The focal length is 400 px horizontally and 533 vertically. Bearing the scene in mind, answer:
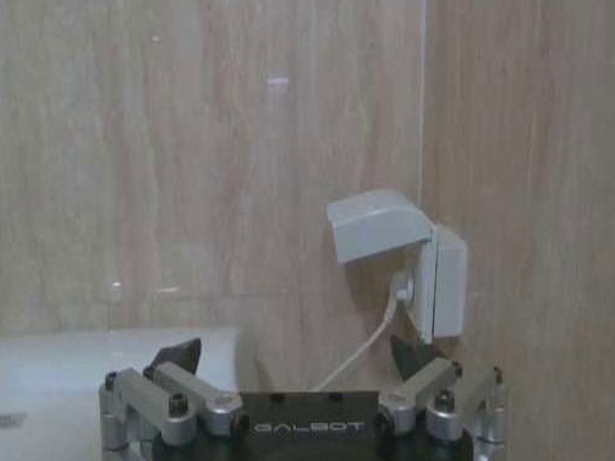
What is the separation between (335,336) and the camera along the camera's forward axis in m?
0.624

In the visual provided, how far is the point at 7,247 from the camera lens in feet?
1.856

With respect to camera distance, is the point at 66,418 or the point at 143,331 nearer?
the point at 66,418

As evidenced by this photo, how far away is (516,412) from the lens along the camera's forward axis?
0.383 metres

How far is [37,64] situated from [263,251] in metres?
0.380

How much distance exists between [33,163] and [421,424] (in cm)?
61.5

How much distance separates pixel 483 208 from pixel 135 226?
1.541 ft

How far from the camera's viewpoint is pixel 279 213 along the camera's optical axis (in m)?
0.593

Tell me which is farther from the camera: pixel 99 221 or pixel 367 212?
pixel 99 221

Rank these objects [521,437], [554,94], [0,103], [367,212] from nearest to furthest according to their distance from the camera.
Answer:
[554,94]
[521,437]
[367,212]
[0,103]

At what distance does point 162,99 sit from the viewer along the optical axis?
0.555 metres

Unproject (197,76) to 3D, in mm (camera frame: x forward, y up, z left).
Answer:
(556, 166, 159)

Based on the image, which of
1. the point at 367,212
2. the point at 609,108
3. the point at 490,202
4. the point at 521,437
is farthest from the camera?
the point at 367,212

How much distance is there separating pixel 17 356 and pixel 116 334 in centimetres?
11.5

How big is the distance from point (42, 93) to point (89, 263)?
0.196m

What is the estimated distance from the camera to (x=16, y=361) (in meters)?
0.439

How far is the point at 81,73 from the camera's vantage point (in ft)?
1.772

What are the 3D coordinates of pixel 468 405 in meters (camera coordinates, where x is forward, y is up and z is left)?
(0.146, -0.047, -0.058)

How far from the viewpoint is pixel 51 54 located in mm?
533

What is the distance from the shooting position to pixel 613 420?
27.7 cm

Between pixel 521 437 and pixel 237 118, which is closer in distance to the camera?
pixel 521 437

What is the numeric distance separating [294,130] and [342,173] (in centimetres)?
8.7

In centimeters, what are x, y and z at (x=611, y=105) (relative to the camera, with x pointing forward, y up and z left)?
(27.5, 6.2, -20.2)
